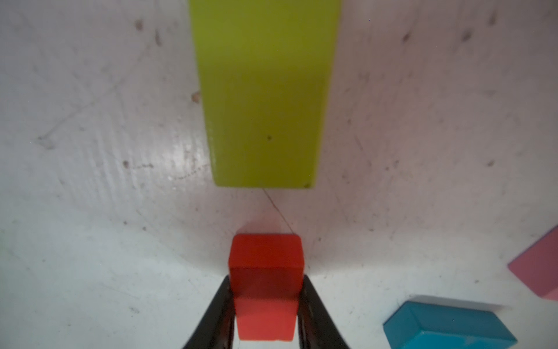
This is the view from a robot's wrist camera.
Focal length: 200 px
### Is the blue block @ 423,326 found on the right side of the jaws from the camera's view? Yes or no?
Yes.

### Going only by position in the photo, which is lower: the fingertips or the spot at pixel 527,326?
The spot at pixel 527,326.

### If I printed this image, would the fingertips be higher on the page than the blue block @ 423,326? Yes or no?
Yes.

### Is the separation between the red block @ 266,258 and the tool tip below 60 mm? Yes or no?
Yes.

